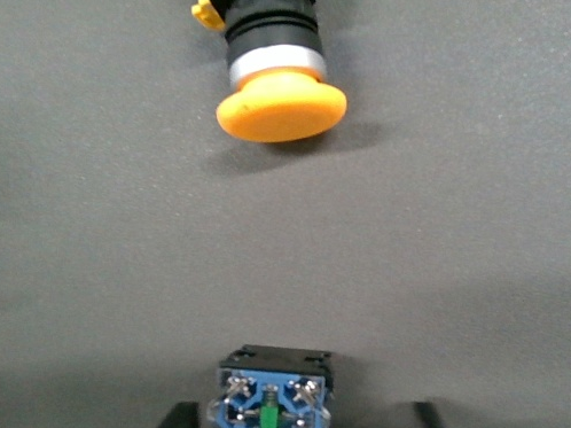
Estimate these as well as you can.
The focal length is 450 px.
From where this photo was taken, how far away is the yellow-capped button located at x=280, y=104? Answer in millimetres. 123 millimetres, roughly.
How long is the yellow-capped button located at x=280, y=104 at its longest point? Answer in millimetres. About 37 millimetres.
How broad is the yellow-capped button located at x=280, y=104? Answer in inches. Just about 0.8 inches.
